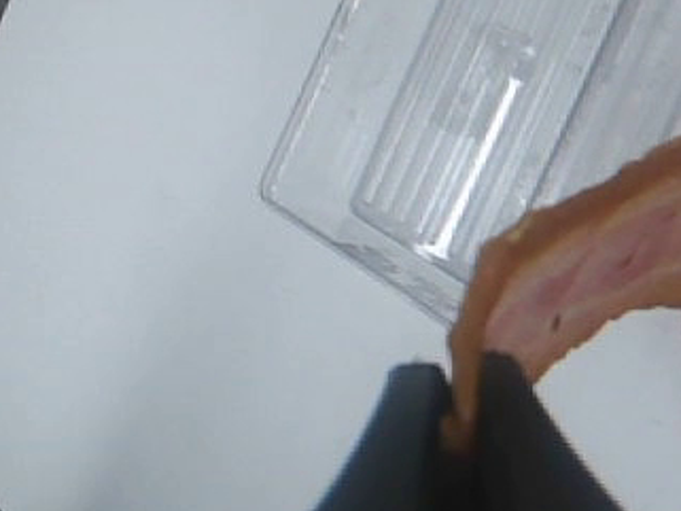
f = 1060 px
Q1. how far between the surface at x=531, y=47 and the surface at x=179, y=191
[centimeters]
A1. 22.3

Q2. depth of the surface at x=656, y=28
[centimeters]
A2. 40.1

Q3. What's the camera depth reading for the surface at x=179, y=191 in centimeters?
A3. 57.7

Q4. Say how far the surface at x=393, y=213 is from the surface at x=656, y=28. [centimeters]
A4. 14.2

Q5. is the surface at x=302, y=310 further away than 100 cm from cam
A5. no

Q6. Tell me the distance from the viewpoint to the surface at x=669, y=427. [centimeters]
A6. 37.6

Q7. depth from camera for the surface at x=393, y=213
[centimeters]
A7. 47.4

